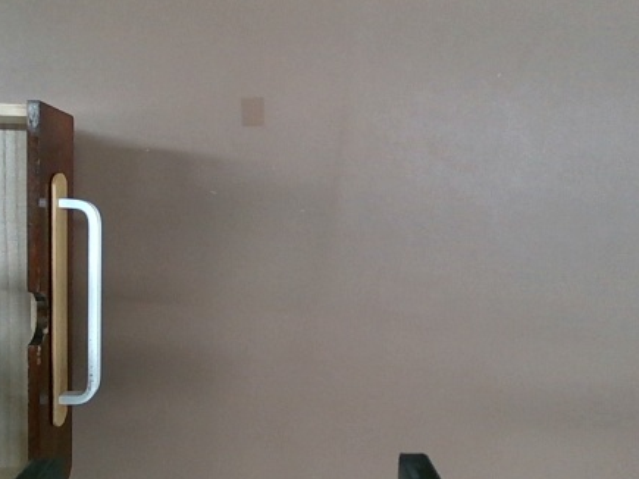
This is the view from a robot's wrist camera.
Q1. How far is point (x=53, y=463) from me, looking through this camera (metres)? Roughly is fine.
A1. ~0.13 m.

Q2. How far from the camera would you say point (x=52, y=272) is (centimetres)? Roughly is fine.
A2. ~43 cm.

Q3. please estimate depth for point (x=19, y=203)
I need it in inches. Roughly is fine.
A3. ~17 in.

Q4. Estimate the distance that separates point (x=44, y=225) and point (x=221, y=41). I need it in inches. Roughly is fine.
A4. ~10 in.

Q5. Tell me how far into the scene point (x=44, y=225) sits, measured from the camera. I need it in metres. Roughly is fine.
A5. ~0.42 m.

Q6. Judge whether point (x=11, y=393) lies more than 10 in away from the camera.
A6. Yes.

